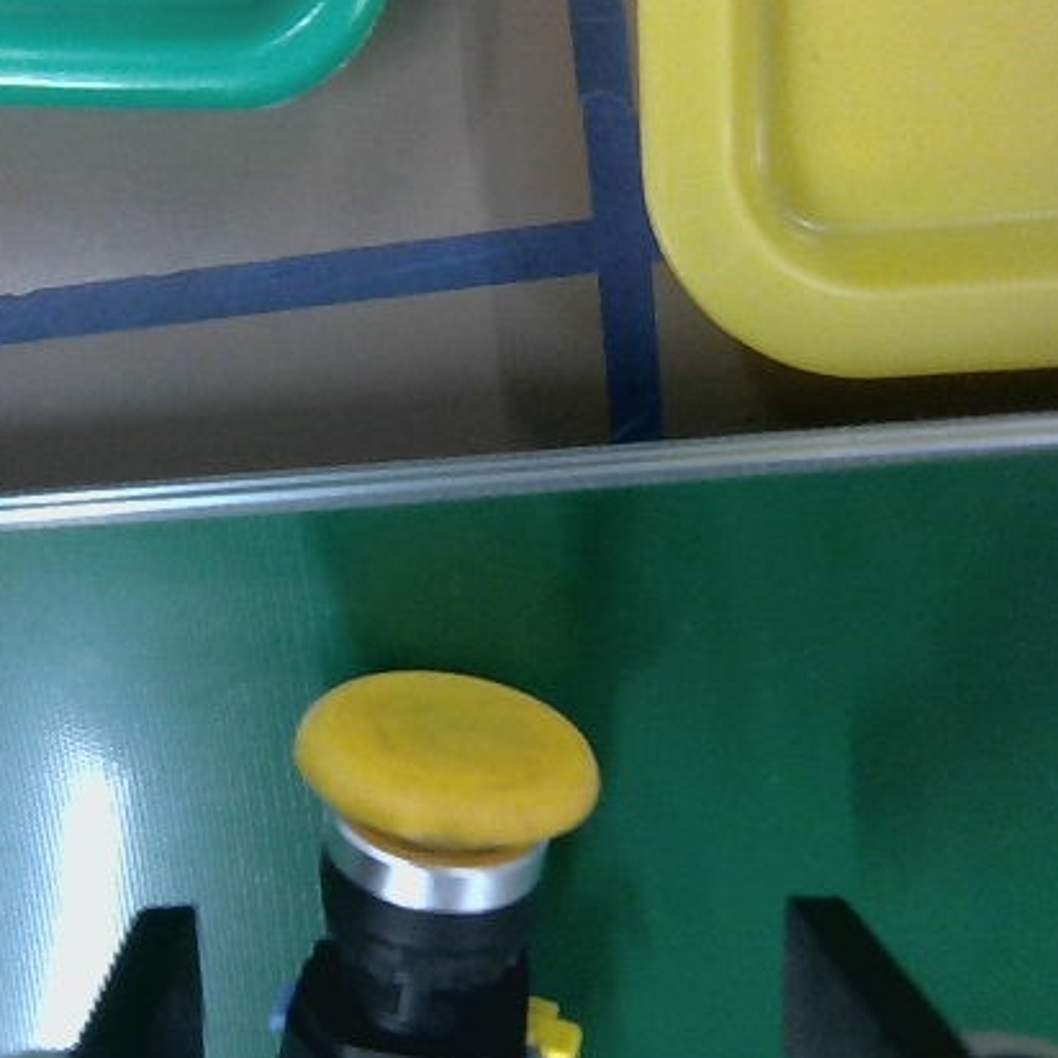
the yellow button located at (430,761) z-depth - 6.1 inches.
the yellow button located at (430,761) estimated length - 1.6 inches.
